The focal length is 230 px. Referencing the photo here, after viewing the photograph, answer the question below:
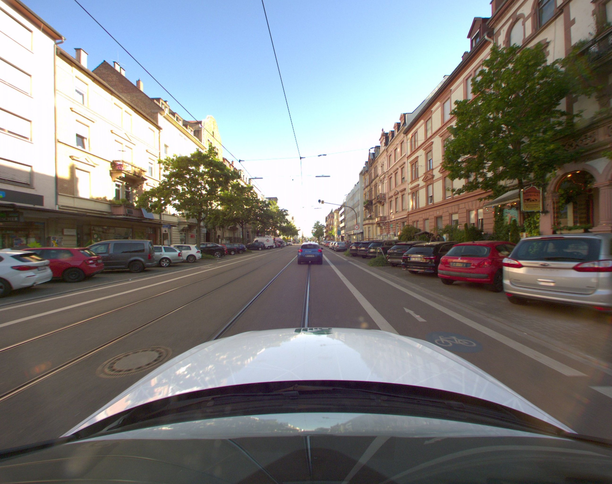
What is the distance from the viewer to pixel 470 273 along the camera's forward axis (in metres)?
6.87

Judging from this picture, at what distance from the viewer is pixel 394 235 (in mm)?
34251

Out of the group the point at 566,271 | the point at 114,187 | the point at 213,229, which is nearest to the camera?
the point at 566,271

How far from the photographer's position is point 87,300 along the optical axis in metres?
6.49

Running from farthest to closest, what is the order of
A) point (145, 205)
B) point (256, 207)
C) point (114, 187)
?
point (256, 207)
point (114, 187)
point (145, 205)

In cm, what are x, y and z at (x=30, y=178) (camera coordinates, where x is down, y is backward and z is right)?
(-382, -1430, -1747)

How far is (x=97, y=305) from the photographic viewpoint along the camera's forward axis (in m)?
5.80

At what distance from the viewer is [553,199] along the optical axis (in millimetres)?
10132

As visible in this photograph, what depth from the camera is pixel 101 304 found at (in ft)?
19.5

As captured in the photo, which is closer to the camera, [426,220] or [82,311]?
[82,311]

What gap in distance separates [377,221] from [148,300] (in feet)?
122

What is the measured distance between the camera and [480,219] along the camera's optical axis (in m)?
17.4

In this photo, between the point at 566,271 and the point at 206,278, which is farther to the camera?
the point at 206,278

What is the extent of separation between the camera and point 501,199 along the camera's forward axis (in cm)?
1327

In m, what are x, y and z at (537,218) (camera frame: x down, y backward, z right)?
(-1.00, -10.81, 10.73)

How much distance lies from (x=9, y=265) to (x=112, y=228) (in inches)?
659

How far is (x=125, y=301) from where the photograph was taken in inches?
243

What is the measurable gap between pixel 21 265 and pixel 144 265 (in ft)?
18.1

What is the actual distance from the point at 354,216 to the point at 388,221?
30.1 metres

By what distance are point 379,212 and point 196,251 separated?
106 feet

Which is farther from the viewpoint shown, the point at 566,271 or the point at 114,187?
the point at 114,187

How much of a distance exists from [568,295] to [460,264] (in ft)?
9.71

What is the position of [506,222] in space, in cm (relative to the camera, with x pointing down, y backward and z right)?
(-114, -1475, 1266)
